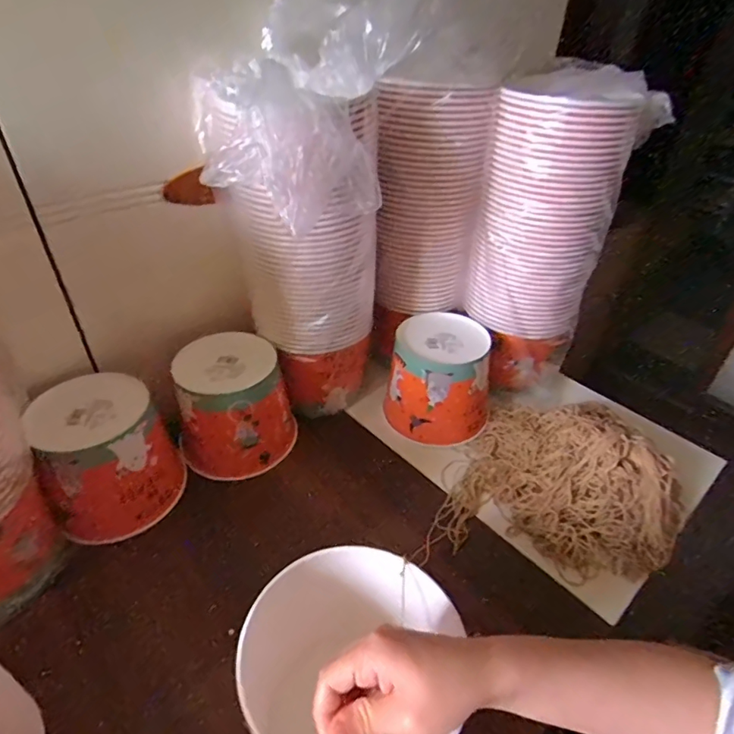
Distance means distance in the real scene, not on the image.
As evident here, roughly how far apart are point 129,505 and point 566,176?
0.641 m

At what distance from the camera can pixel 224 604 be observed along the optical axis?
0.588 metres

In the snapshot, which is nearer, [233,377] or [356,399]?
[233,377]

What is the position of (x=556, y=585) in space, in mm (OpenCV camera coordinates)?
(213, 246, 549)

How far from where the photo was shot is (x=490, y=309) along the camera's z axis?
27.58 inches

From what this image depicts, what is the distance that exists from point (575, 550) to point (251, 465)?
40.8 cm

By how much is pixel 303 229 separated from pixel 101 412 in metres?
0.324

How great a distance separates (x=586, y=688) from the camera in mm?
320

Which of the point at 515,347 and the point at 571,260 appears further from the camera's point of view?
the point at 515,347

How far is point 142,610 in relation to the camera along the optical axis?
54.4 centimetres

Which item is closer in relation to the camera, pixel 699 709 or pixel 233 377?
pixel 699 709

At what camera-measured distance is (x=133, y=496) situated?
1.867 feet

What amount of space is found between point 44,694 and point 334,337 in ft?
1.523

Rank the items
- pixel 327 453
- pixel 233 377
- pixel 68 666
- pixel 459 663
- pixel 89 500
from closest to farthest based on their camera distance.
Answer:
1. pixel 459 663
2. pixel 68 666
3. pixel 89 500
4. pixel 233 377
5. pixel 327 453

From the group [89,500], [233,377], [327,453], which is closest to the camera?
[89,500]

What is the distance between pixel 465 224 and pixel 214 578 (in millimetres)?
557

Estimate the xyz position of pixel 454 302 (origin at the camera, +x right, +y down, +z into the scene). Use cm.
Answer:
(13.0, -9.6, 72.3)

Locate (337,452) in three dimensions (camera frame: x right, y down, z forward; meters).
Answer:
(-0.042, 0.124, 0.707)

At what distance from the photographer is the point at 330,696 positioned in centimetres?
29.0

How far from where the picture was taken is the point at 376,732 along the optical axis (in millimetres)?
283

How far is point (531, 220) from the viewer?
23.80 inches

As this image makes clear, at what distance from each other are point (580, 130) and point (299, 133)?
1.066 feet

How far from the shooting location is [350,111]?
19.26 inches
